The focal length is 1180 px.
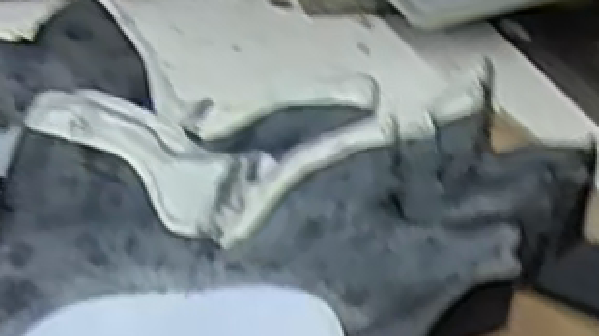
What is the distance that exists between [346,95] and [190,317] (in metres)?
0.233

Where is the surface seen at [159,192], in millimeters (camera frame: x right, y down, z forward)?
(-81, 14, 690)

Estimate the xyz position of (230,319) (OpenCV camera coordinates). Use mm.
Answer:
(-36, 79, 627)

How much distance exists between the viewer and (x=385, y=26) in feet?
3.499

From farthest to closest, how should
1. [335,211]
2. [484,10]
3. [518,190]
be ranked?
[484,10]
[335,211]
[518,190]

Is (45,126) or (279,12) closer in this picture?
(45,126)

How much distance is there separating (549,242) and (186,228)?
21.6 cm

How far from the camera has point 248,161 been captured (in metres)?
0.739

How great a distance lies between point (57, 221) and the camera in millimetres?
684

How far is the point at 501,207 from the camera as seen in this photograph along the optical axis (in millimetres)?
588

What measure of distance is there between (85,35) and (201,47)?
0.855ft

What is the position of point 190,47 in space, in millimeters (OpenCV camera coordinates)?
(-95, -105, 1033)

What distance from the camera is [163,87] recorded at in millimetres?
832

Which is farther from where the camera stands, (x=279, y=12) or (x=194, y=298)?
(x=279, y=12)

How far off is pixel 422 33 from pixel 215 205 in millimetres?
427

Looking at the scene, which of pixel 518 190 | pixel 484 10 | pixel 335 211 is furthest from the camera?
pixel 484 10

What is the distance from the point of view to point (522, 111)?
3.076 ft

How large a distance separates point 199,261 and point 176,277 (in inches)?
0.65

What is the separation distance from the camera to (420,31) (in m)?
1.060

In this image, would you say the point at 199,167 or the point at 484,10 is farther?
the point at 484,10

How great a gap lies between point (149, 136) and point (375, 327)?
8.34 inches

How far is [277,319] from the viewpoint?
61.6 centimetres

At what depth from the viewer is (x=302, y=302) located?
0.615 metres
